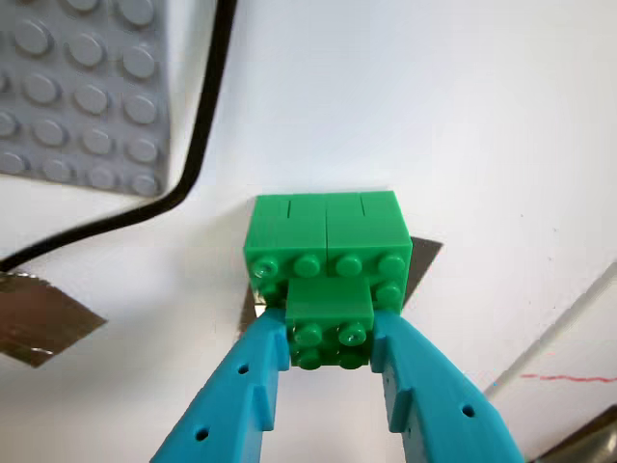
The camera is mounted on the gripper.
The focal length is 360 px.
Q1. Where along the depth axis is the spot at (105, 379), counting from the camera? I need it in centimetres. Round it.
A1. 13

Q2. Where along the depth axis is the spot at (60, 367), counting from the camera? I need it in centimetres. Round it.
A2. 12

Q3. Where along the depth axis is the spot at (533, 95), counting from the camera? I need it in centimetres. Round it.
A3. 8

Q4. Where along the depth axis is the spot at (467, 66), counting from the camera? I need it in centimetres. Round it.
A4. 7

Q5. Where along the depth axis is the spot at (222, 43), counting from the camera? I need it in centimetres. Round it.
A5. 6

Q6. Where along the depth axis is the spot at (242, 153), counting from the camera? I need it in centimetres. Round it.
A6. 8

Q7. dist the spot at (467, 66) to the spot at (105, 379)? I need it in centimetres. Round it.
A7. 14

